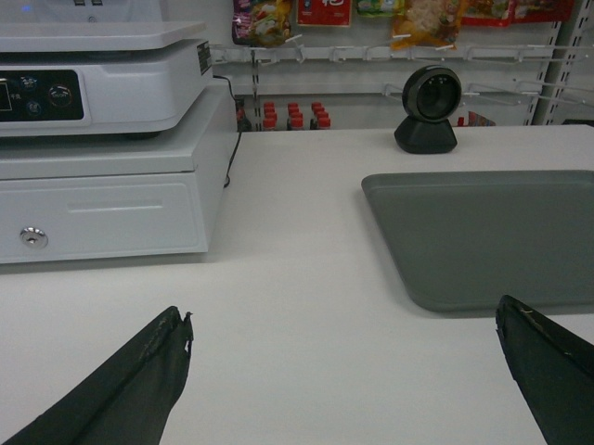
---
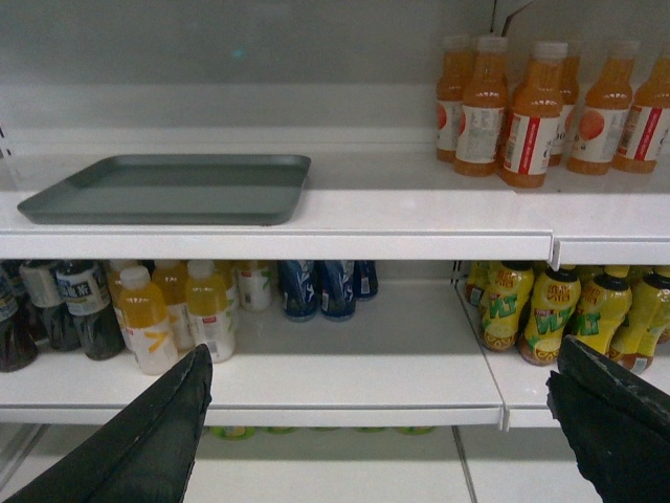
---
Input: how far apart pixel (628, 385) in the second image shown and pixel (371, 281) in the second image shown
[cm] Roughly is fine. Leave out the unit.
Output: 78
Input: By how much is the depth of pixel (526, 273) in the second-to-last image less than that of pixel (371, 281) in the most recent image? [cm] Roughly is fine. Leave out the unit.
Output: 52
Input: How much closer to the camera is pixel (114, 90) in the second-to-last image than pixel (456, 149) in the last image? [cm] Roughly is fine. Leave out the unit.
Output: 39
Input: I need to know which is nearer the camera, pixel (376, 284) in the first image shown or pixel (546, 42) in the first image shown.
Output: pixel (376, 284) in the first image shown
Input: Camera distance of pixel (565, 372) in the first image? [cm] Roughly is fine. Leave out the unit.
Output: 8
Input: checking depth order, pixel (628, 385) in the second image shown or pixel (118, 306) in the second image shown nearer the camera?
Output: pixel (628, 385) in the second image shown
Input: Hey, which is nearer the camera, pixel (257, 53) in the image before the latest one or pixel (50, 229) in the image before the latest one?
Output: pixel (50, 229) in the image before the latest one
